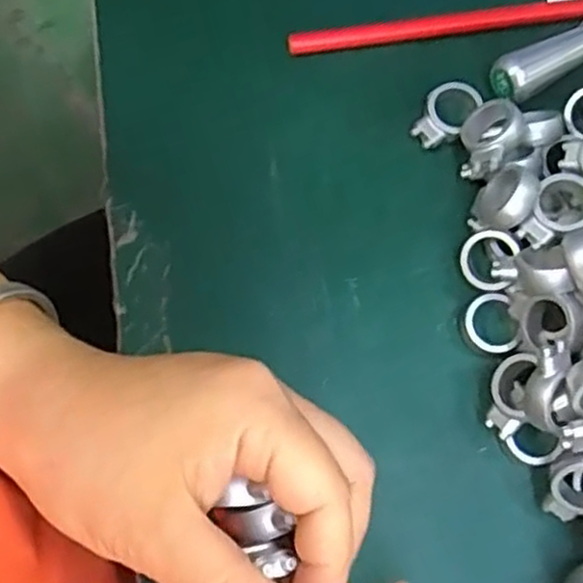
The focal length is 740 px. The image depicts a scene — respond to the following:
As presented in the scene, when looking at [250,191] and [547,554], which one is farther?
[250,191]

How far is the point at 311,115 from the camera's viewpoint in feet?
1.12

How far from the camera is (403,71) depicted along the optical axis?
0.34m

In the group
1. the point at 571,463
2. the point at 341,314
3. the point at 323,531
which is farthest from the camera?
the point at 341,314

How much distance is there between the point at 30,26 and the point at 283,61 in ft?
3.25

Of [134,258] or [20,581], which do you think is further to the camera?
[134,258]

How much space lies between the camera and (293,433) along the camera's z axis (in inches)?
8.18

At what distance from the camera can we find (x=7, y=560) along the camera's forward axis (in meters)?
0.22

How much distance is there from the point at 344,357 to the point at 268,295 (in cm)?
4.2

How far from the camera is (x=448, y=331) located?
31.0cm

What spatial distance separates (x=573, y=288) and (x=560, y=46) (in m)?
0.12

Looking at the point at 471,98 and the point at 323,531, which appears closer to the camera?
the point at 323,531

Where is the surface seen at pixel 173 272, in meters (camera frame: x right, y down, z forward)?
(-0.050, -0.008, 0.318)

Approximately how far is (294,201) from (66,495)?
17.3 cm

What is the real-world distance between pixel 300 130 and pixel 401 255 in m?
0.07

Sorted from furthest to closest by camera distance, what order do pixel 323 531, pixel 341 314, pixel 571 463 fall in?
pixel 341 314
pixel 571 463
pixel 323 531

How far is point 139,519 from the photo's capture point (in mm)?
199

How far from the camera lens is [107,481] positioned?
0.652ft

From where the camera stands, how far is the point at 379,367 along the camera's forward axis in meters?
0.30

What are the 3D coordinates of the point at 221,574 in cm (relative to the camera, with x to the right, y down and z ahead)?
(-1.9, 7.8, 20.3)

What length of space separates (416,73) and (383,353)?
13.1 centimetres

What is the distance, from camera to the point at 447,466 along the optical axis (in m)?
0.29

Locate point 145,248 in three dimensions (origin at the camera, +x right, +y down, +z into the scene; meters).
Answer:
(-0.063, -0.019, 0.321)
